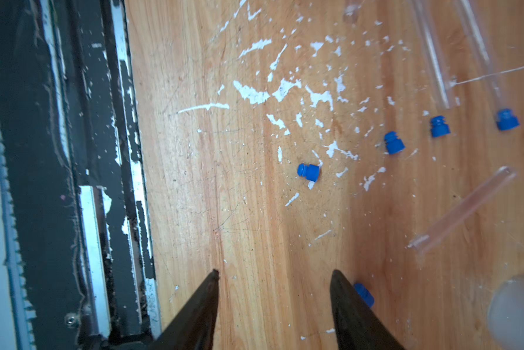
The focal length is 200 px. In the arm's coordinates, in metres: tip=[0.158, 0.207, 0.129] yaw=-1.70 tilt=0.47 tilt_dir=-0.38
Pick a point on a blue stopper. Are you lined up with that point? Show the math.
Blue stopper: at (393, 143)
Spot straight below the gripper: (262, 218)
Offset right in the image ~ 0.140 m
Offset up in the image ~ 0.077 m
Image right, in the arm's axes = (cos(yaw), sin(yaw)) = (cos(-1.70), sin(-1.70)) = (-0.129, -0.992)
Image up, in the arm's axes = (-sin(yaw), cos(yaw)) = (0.992, -0.129)
Move = offset right * image right + offset up * image up = 0.140 * (-0.129, -0.992) + 0.077 * (0.992, -0.129) = (0.058, -0.149) m
New position = tip + move = (0.158, 0.207) + (0.058, -0.149) = (0.216, 0.058) m
Distance to move = sqrt(0.058**2 + (-0.149)**2) = 0.160 m
Lined up (within 0.02 m)? 0.160 >= 0.02, so no
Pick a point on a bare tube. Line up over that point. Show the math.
Bare tube: at (429, 240)
Spot straight below the gripper: (262, 218)
Offset right in the image ~ 0.198 m
Offset up in the image ~ -0.029 m
Image right, in the arm's axes = (cos(yaw), sin(yaw)) = (cos(-1.70), sin(-1.70)) = (-0.129, -0.992)
Image up, in the arm's axes = (-sin(yaw), cos(yaw)) = (0.992, -0.129)
Move = offset right * image right + offset up * image up = 0.198 * (-0.129, -0.992) + (-0.029) * (0.992, -0.129) = (-0.054, -0.193) m
New position = tip + move = (0.158, 0.207) + (-0.054, -0.193) = (0.104, 0.014) m
Distance to move = sqrt((-0.054)**2 + (-0.193)**2) = 0.200 m
Lined up before moving (within 0.02 m)? 0.200 >= 0.02, so no
